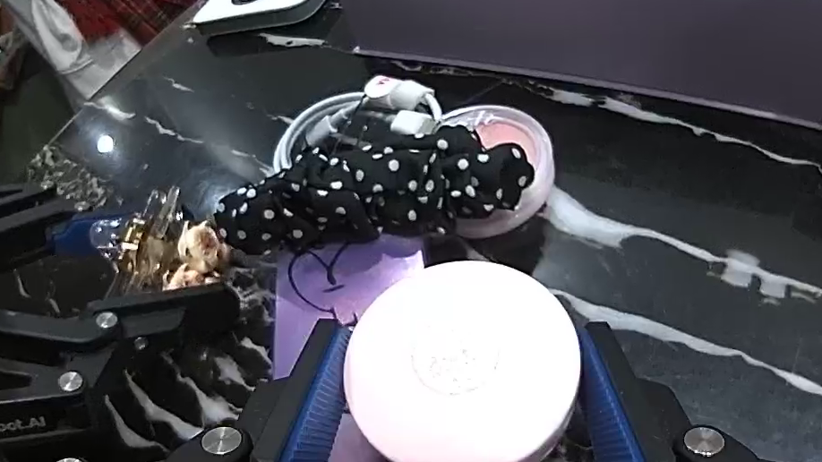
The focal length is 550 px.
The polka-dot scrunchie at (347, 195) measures 2.7 cm across.
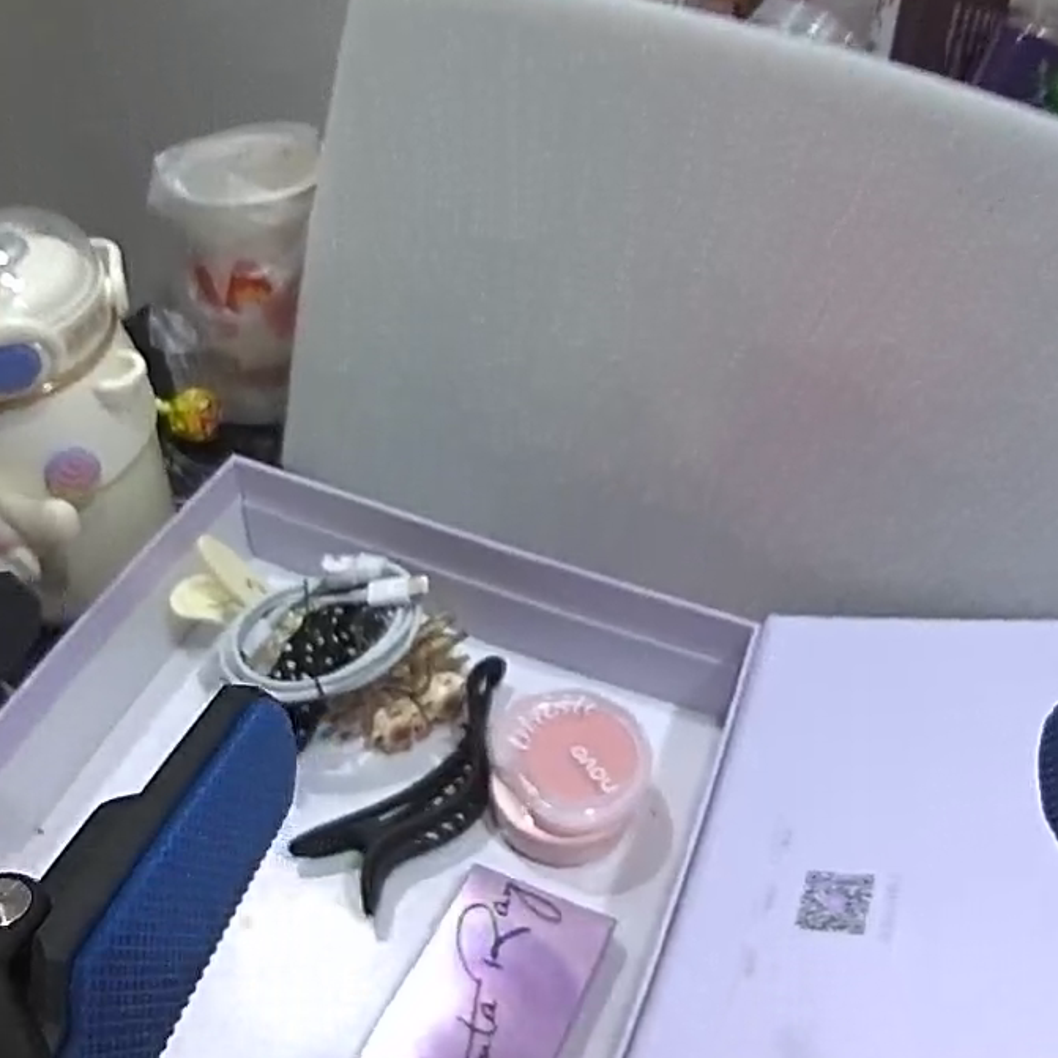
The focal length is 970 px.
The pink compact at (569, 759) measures 5.2 cm across.
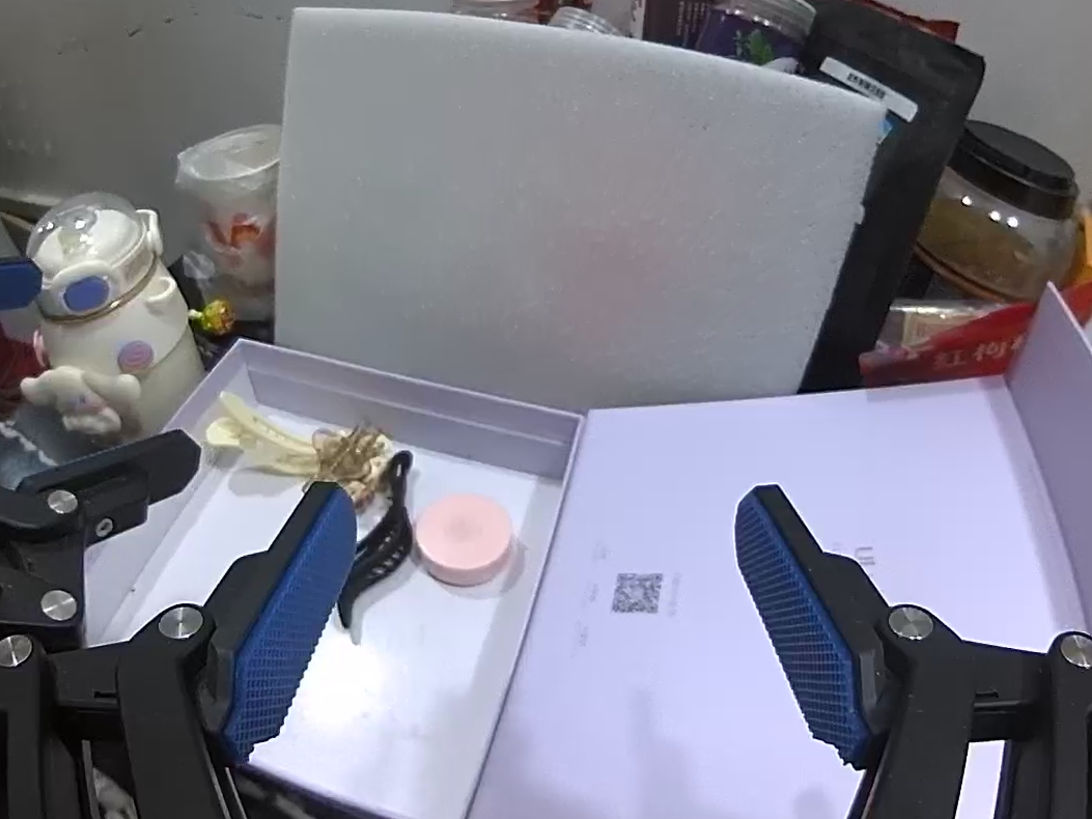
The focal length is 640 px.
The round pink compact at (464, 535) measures 4.9 cm across.
